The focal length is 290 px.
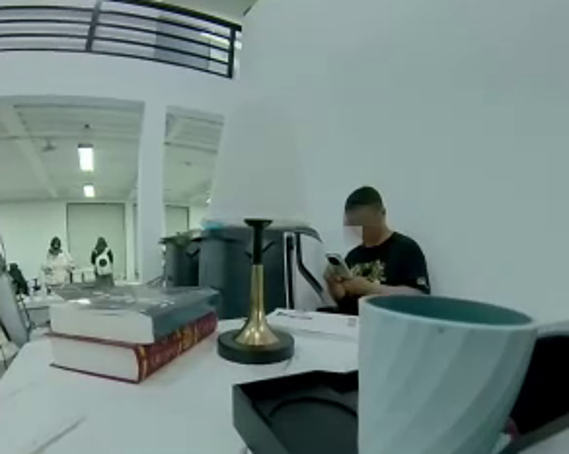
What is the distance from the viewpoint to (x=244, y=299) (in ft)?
4.637

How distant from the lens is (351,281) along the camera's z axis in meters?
1.288

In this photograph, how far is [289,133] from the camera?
1.510ft

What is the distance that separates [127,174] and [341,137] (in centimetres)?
381.5

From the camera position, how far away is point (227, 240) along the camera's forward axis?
144.0cm

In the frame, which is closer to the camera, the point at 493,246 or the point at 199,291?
the point at 199,291

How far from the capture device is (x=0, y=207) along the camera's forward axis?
3.736 m

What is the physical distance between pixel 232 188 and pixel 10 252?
5.390 m

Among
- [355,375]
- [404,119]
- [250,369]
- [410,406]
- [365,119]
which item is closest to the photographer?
[410,406]

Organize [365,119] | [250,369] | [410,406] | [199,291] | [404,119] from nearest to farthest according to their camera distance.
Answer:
[410,406] → [250,369] → [199,291] → [404,119] → [365,119]

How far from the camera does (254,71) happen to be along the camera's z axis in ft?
9.603

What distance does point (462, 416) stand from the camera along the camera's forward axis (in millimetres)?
87

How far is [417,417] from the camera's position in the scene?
0.094 meters

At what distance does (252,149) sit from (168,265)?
196.7 centimetres

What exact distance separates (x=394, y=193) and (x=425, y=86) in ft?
1.903

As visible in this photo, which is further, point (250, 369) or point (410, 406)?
point (250, 369)

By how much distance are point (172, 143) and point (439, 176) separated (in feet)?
10.857

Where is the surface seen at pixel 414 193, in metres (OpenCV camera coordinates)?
(0.640, -0.186, 1.473)

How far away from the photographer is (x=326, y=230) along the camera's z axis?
1.930 meters

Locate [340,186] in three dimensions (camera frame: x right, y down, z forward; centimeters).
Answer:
(33.9, -25.8, 187.9)

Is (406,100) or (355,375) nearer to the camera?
(355,375)

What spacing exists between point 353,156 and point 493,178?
81.8 cm

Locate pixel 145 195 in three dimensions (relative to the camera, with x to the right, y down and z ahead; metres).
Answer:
(-1.240, -0.329, 2.590)
